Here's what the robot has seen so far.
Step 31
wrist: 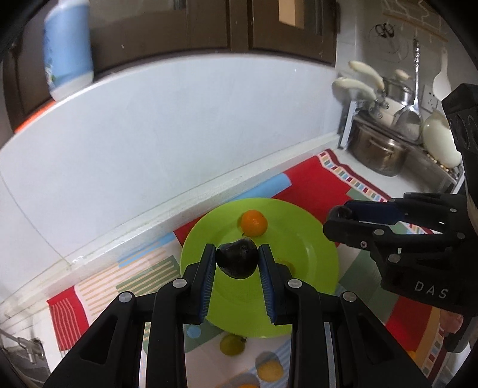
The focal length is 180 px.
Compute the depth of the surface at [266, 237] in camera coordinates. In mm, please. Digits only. 272
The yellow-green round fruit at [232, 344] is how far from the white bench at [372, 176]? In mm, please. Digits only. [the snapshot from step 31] 509
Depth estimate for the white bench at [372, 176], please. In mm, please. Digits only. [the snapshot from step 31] 403
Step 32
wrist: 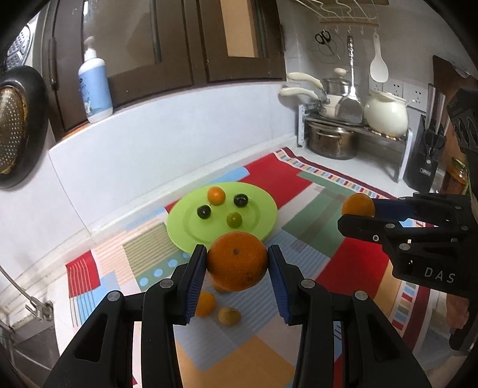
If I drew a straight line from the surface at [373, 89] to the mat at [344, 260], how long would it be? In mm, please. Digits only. 658
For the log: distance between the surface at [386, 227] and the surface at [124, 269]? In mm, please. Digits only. 378
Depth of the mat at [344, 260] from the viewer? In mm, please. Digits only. 254
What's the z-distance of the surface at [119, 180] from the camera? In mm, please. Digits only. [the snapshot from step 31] 191
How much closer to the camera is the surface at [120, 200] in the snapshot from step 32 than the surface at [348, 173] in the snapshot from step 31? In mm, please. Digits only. 66
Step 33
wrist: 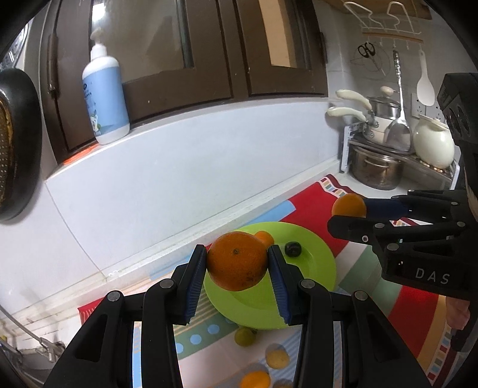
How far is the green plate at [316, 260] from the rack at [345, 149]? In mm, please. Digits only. 403
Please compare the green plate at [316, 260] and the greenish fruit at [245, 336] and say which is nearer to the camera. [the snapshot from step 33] greenish fruit
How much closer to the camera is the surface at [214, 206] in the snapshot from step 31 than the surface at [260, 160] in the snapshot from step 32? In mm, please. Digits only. 234
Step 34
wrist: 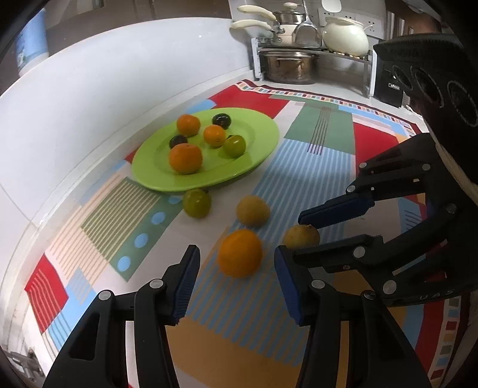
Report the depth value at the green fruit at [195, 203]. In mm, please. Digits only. 166
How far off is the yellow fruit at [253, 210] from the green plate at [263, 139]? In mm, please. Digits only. 124
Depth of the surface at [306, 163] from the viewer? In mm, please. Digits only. 211
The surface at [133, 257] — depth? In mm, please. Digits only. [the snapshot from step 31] 235
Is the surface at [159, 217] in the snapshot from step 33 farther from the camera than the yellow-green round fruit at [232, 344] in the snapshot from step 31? Yes
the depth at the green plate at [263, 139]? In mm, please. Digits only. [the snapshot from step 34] 233
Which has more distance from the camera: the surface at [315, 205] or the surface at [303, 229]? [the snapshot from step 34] surface at [315, 205]
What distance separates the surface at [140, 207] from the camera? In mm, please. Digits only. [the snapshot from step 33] 260
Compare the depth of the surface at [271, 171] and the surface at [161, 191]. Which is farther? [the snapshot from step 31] surface at [271, 171]
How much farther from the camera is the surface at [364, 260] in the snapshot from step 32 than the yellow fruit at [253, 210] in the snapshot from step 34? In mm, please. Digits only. 93
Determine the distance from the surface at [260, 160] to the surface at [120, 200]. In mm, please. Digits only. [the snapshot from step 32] 395
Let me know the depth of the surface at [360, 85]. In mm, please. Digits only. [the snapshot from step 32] 479
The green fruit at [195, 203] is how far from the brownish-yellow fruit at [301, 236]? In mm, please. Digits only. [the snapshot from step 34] 97
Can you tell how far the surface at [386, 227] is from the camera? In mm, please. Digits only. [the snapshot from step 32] 93
